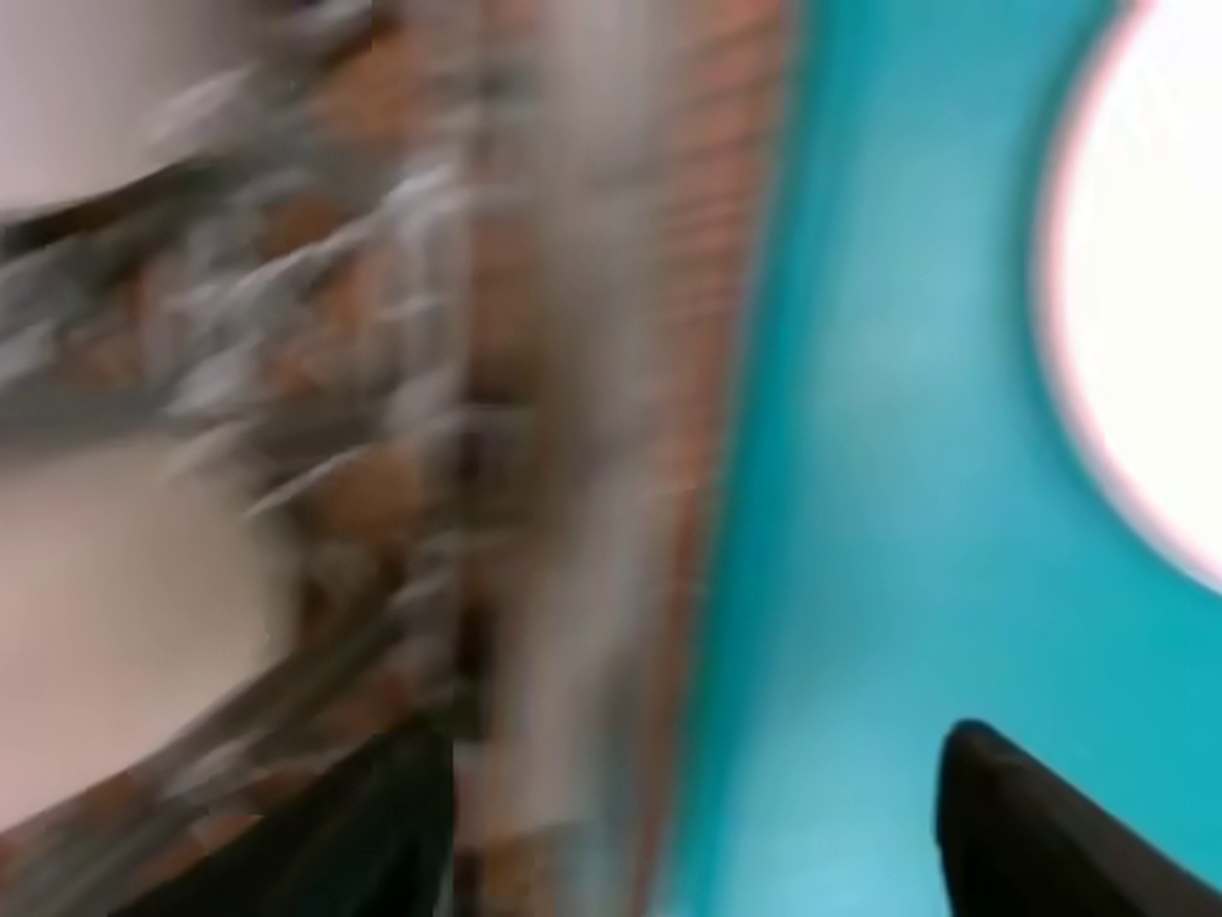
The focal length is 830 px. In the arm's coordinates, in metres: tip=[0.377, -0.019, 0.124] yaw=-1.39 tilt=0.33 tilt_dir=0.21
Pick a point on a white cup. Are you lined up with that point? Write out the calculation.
White cup: pixel (39, 87)
Spot straight below the gripper: (700, 532)
Gap right in the picture ≈ -0.101 m
Gap up in the picture ≈ 0.086 m
Picture right, in the arm's axes = (cos(yaw), sin(yaw)) = (cos(-1.39), sin(-1.39)) = (0.180, -0.984)
Picture up, in the arm's axes = (-sin(yaw), cos(yaw)) = (0.984, 0.180)
Move = gap right * picture right + gap up * picture up = -0.101 * (0.180, -0.984) + 0.086 * (0.984, 0.180) = (0.066, 0.115) m
Target = tip + move = (0.377, -0.019) + (0.066, 0.115) = (0.443, 0.096) m
Length of the move = sqrt(0.066^2 + 0.115^2) = 0.133 m
Lined up (within 0.02 m)? 0.133 >= 0.02, so no
